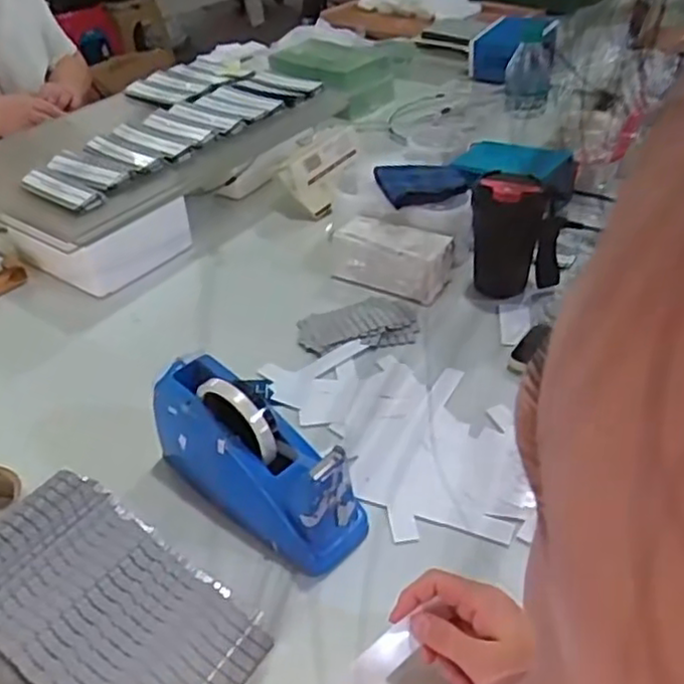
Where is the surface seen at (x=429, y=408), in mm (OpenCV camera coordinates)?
(92, 70, 744)

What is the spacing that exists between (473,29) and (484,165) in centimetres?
109.4

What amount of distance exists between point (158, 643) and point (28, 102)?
3.249 feet

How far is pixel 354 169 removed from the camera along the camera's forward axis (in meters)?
1.05

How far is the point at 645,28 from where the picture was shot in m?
1.56

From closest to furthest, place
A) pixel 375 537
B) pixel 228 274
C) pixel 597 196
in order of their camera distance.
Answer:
pixel 375 537, pixel 228 274, pixel 597 196

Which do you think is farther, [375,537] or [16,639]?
[375,537]

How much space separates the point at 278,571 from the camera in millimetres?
590

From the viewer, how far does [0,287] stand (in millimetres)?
942

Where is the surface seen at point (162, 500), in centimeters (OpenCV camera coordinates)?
(-16.5, 14.5, 64.8)

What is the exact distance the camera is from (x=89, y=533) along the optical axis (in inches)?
22.48

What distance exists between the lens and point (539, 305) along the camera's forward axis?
34.35 inches

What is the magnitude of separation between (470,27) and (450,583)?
1774mm

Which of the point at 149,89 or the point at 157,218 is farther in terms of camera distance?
the point at 149,89

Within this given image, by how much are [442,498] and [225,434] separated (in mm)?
206

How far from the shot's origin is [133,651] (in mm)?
520

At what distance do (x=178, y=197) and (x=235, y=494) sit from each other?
0.47 metres

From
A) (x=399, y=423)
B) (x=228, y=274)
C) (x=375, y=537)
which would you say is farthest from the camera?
(x=228, y=274)

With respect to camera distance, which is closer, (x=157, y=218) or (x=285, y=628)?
(x=285, y=628)

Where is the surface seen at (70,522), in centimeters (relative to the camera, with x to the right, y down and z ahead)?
(-21.9, 14.6, 57.0)

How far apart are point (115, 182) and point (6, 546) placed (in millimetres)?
508

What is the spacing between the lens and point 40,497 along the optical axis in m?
0.58

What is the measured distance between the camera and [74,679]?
0.50 meters
